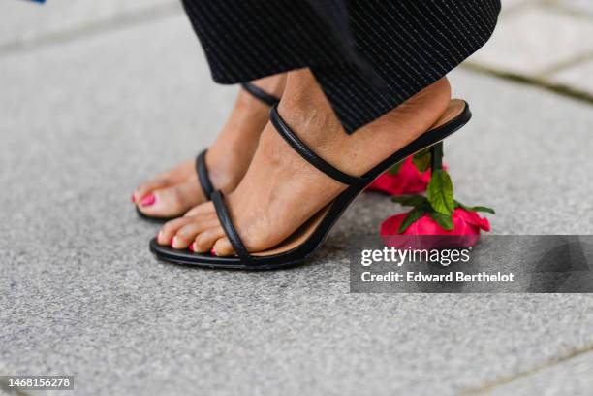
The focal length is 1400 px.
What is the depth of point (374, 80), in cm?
85.9
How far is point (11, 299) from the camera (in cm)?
92.0
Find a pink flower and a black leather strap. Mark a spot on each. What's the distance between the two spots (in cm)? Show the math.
Pink flower: pixel (431, 228), depth ≈ 92.0 cm
Black leather strap: pixel (310, 152), depth ≈ 90.5 cm
Difference across the image ≈ 9.4 cm
Depth difference = 92.0 − 90.5 = 1.5 cm
Straight-line distance = √(difference across the image² + depth difference²) = √(9.4² + 1.5²) = 9.5 cm
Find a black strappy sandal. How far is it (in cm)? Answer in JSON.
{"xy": [322, 218], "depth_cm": 92.9}
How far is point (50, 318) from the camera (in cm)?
89.2
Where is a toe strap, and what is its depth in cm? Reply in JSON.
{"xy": [230, 227], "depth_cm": 93.5}
